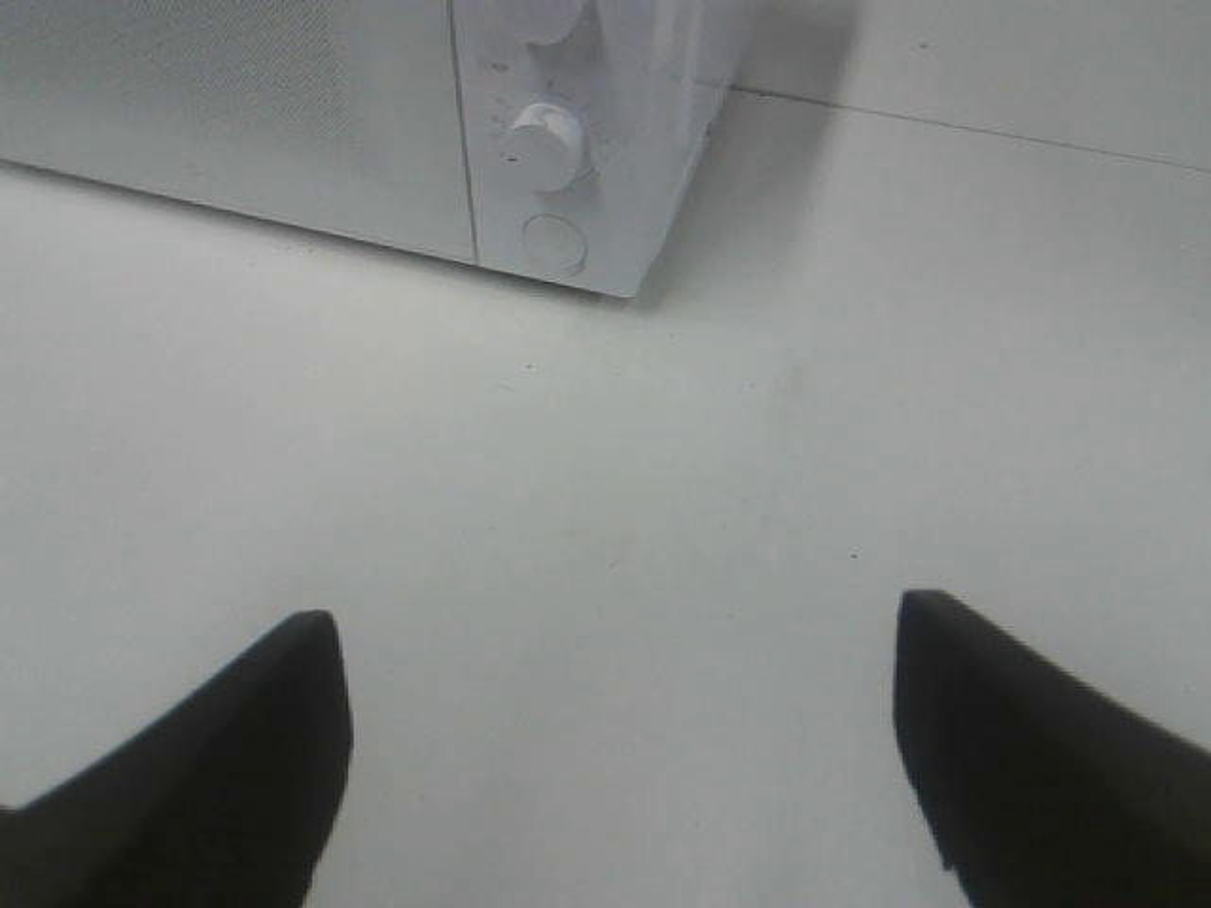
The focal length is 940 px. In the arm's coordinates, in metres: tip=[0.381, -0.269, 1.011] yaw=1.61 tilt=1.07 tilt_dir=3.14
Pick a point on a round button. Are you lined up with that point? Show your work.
Round button: at (553, 244)
Going straight down, the gripper lands: below the picture
Error right in the picture ≈ -0.003 m
Error up in the picture ≈ 0.335 m
Picture right, in the arm's axes = (cos(yaw), sin(yaw)) = (cos(1.61), sin(1.61)) = (-0.039, 0.999)
Picture up, in the arm's axes = (-sin(yaw), cos(yaw)) = (-0.999, -0.039)
Move = error right × picture right + error up × picture up = -0.003 × (-0.039, 0.999) + 0.335 × (-0.999, -0.039) = (-0.335, -0.016) m
Target = tip + move = (0.381, -0.269) + (-0.335, -0.016) = (0.046, -0.285) m
Length of the move = √((-0.335)² + (-0.016)²) = 0.335 m
Lined up (within 0.02 m)? 0.335 ≥ 0.02, so no
